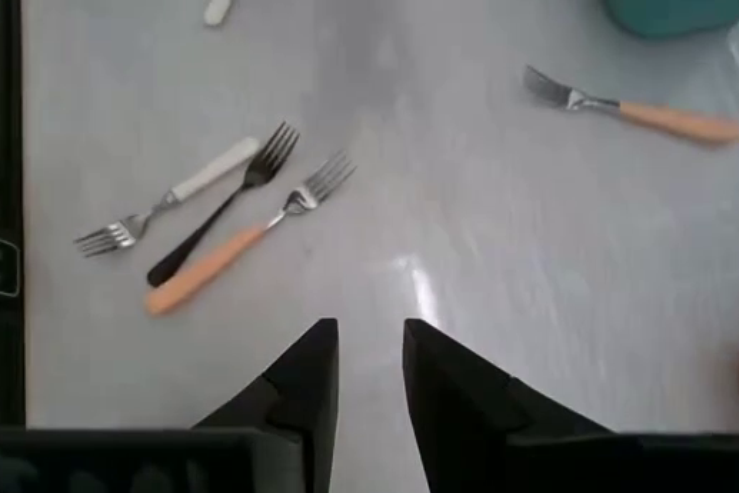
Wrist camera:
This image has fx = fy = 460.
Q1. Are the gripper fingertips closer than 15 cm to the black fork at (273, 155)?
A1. No

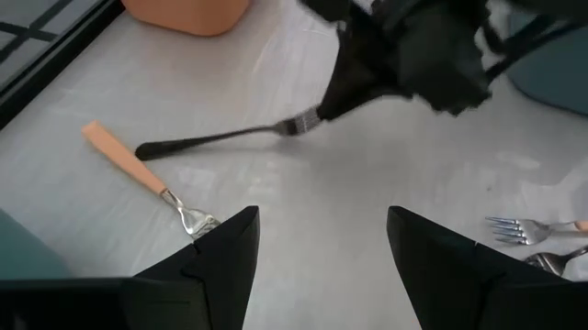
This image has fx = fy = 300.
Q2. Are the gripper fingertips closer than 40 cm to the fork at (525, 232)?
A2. Yes

